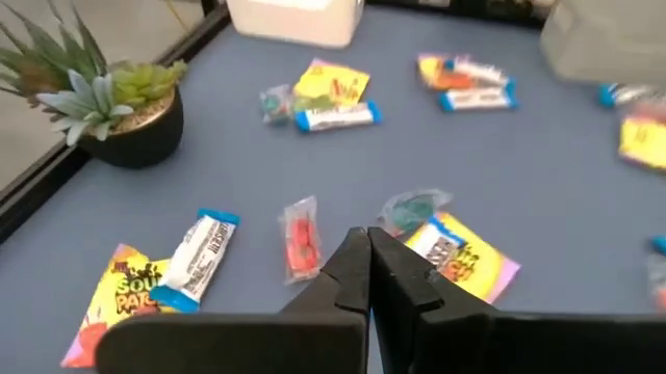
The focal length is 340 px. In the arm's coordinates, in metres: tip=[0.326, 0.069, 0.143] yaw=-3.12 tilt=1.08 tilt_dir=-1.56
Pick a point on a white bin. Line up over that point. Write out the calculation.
White bin: pixel (317, 22)
Going straight down, the gripper lands at: (345, 371)
Error right in the image ≈ -0.033 m
Error up in the image ≈ 0.405 m
Image right, in the arm's axes = (cos(yaw), sin(yaw)) = (cos(-3.12), sin(-3.12)) = (-1.000, -0.022)
Image up, in the arm's axes = (-sin(yaw), cos(yaw)) = (0.022, -1.000)
Move = error right * image right + error up * image up = -0.033 * (-1.000, -0.022) + 0.405 * (0.022, -1.000) = (0.042, -0.404) m
Goal = tip + move = (0.326, 0.069) + (0.042, -0.404) = (0.368, -0.335) m
Length of the move = sqrt(0.042^2 + (-0.404)^2) = 0.406 m
Lined up already (within 0.02 m)? 0.406 >= 0.02, so no
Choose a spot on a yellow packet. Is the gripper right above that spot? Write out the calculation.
Yellow packet: pixel (329, 79)
Going straight down, the gripper lands at: (345, 371)
Error right in the image ≈ -0.016 m
Error up in the image ≈ 0.321 m
Image right, in the arm's axes = (cos(yaw), sin(yaw)) = (cos(-3.12), sin(-3.12)) = (-1.000, -0.022)
Image up, in the arm's axes = (-sin(yaw), cos(yaw)) = (0.022, -1.000)
Move = error right * image right + error up * image up = -0.016 * (-1.000, -0.022) + 0.321 * (0.022, -1.000) = (0.023, -0.321) m
Goal = tip + move = (0.326, 0.069) + (0.023, -0.321) = (0.349, -0.252) m
Length of the move = sqrt(0.023^2 + (-0.321)^2) = 0.322 m
Lined up (within 0.02 m)? 0.322 >= 0.02, so no
